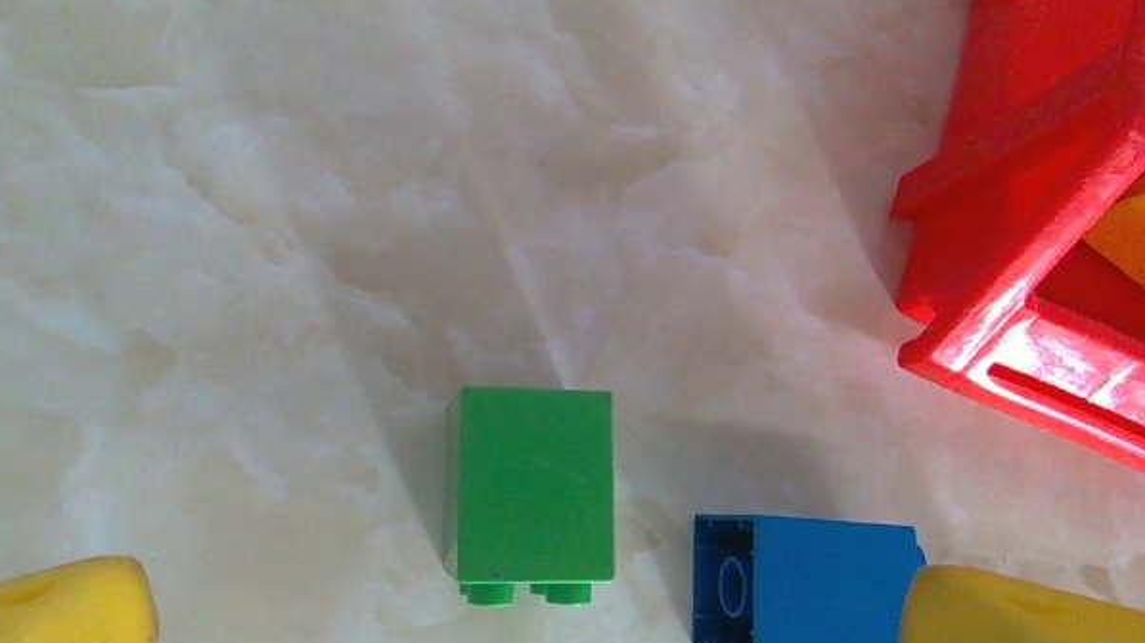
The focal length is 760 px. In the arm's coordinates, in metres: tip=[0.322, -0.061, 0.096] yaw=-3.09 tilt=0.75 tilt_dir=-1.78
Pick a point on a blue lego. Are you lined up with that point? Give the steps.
Blue lego: pixel (795, 596)
Going straight down, the gripper lands at: (463, 574)
Error right in the image ≈ 0.069 m
Error up in the image ≈ -0.005 m
Image right, in the arm's axes = (cos(yaw), sin(yaw)) = (cos(-3.09), sin(-3.09)) = (-0.999, -0.052)
Image up, in the arm's axes = (-sin(yaw), cos(yaw)) = (0.052, -0.999)
Move = error right × image right + error up × image up = 0.069 × (-0.999, -0.052) + (-0.005) × (0.052, -0.999) = (-0.069, 0.001) m
Target = tip + move = (0.322, -0.061) + (-0.069, 0.001) = (0.253, -0.060) m
Length of the move = √((-0.069)² + 0.001²) = 0.069 m
Lined up (within 0.02 m)? 0.069 ≥ 0.02, so no
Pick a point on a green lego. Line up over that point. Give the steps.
Green lego: pixel (531, 464)
Going straight down, the gripper lands at: (463, 574)
Error right in the image ≈ 0.012 m
Error up in the image ≈ 0.021 m
Image right, in the arm's axes = (cos(yaw), sin(yaw)) = (cos(-3.09), sin(-3.09)) = (-0.999, -0.052)
Image up, in the arm's axes = (-sin(yaw), cos(yaw)) = (0.052, -0.999)
Move = error right × image right + error up × image up = 0.012 × (-0.999, -0.052) + 0.021 × (0.052, -0.999) = (-0.011, -0.022) m
Target = tip + move = (0.322, -0.061) + (-0.011, -0.022) = (0.311, -0.083) m
Length of the move = √((-0.011)² + (-0.022)²) = 0.025 m
Lined up already (within 0.02 m)? 0.025 ≥ 0.02, so no
